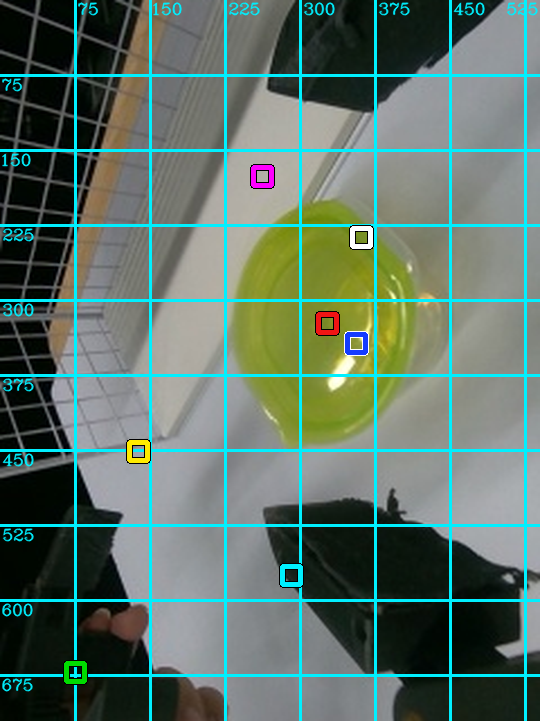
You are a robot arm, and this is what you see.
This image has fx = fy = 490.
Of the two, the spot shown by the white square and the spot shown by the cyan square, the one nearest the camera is the spot shown by the cyan square.
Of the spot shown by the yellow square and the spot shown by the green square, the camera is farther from the spot shown by the yellow square.
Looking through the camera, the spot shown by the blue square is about 20.8 cm away.
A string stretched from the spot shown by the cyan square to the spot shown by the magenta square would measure 26.8 cm.
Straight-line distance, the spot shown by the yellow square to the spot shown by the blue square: 32.9 cm.
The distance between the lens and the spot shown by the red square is 22.1 cm.
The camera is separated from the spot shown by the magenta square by 30.3 cm.
